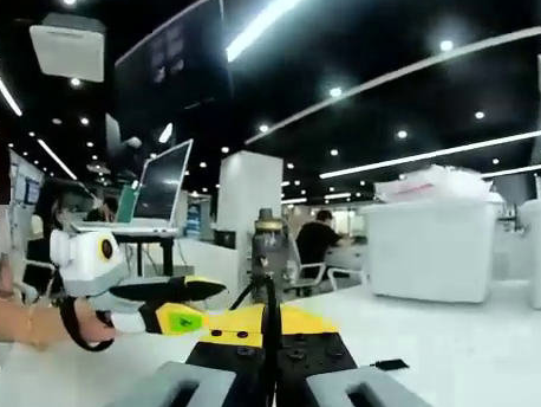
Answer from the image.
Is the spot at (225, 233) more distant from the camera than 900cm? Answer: nope
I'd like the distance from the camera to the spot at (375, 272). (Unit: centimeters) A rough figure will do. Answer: Around 68cm.
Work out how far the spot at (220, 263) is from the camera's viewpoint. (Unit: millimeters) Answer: The depth is 2060mm.
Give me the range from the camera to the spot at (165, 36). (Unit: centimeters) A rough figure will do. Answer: I'd estimate 62cm.
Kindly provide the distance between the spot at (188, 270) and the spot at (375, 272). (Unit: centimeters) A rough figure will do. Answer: Around 150cm, point to point.
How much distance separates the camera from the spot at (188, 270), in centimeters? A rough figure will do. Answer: Roughly 181cm.
